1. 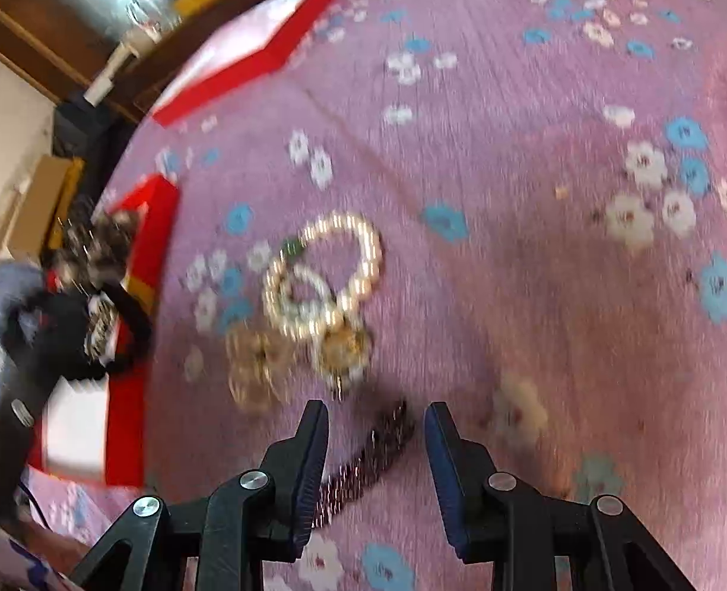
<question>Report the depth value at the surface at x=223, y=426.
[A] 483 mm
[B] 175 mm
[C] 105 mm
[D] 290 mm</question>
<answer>[B] 175 mm</answer>
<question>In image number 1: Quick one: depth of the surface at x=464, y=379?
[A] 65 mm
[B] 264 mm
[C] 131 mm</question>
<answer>[C] 131 mm</answer>
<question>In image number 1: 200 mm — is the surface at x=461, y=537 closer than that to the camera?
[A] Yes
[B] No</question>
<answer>[A] Yes</answer>
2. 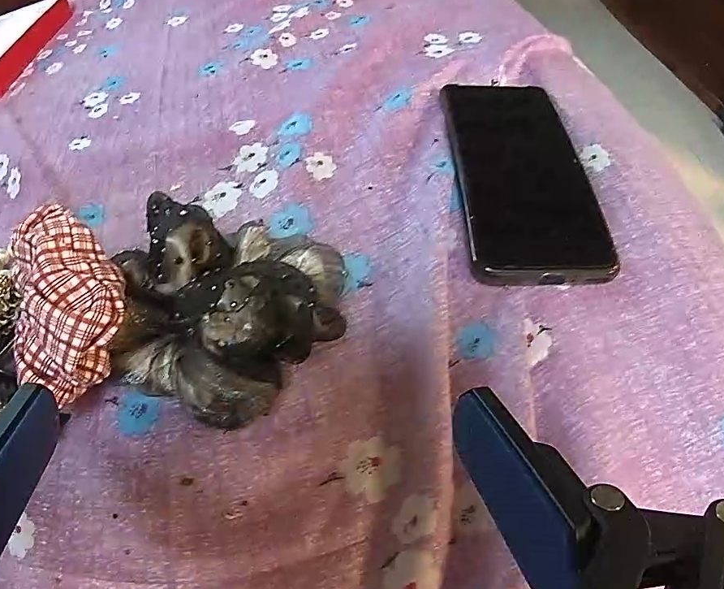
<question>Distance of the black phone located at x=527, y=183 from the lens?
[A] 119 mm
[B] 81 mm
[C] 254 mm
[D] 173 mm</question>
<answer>[C] 254 mm</answer>
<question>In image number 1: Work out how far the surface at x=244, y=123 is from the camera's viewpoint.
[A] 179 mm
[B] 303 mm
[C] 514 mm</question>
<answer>[B] 303 mm</answer>
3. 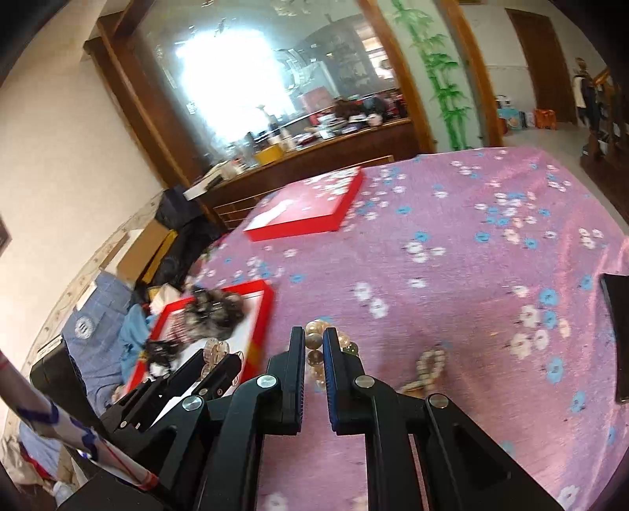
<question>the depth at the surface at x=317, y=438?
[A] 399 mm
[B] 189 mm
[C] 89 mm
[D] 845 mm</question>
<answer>[B] 189 mm</answer>
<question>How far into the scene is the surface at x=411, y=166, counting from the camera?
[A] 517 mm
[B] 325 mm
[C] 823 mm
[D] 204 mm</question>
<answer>[A] 517 mm</answer>
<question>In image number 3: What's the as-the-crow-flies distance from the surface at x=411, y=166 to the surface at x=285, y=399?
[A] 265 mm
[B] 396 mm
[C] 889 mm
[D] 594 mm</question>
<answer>[D] 594 mm</answer>
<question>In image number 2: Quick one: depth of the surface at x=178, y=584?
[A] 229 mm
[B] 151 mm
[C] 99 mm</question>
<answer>[B] 151 mm</answer>
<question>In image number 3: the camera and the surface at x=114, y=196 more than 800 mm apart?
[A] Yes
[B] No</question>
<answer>[A] Yes</answer>
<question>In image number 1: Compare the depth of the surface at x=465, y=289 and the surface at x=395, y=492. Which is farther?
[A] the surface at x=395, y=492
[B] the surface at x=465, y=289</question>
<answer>[B] the surface at x=465, y=289</answer>
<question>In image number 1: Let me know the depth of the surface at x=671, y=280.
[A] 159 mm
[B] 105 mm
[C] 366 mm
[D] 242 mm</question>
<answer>[B] 105 mm</answer>
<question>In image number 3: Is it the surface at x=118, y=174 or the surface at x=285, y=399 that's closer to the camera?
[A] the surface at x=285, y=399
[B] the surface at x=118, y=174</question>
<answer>[A] the surface at x=285, y=399</answer>
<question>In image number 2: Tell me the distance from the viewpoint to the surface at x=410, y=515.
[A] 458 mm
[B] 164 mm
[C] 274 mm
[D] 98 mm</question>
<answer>[B] 164 mm</answer>
